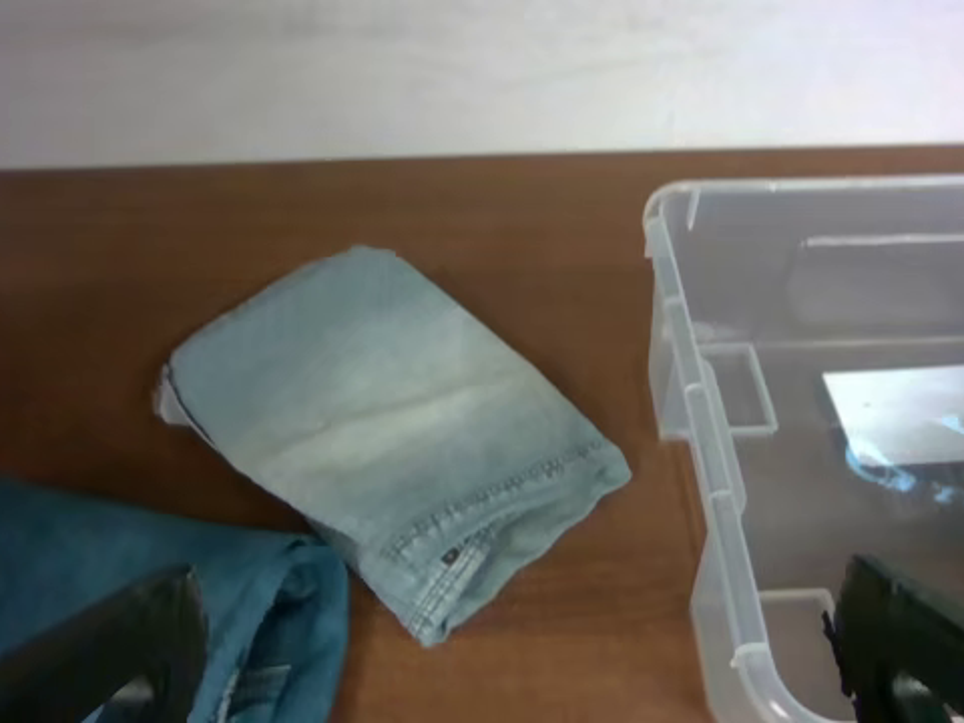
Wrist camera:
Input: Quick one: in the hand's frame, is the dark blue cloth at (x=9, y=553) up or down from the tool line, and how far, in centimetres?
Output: down by 15.3 centimetres
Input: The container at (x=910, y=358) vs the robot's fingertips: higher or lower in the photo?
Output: higher
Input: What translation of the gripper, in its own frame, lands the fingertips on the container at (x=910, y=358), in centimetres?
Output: right by 26.8 centimetres, down by 12.3 centimetres, forward by 33.8 centimetres
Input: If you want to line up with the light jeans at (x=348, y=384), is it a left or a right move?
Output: left
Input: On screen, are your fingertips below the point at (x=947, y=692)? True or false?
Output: false
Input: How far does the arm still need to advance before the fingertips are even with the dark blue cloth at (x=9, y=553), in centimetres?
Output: 17.5 centimetres
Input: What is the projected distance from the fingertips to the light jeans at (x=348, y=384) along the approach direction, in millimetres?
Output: 279 millimetres
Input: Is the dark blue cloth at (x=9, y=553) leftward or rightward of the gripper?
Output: left
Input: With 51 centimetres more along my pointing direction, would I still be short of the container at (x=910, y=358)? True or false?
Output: false
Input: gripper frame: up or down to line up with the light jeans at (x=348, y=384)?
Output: down
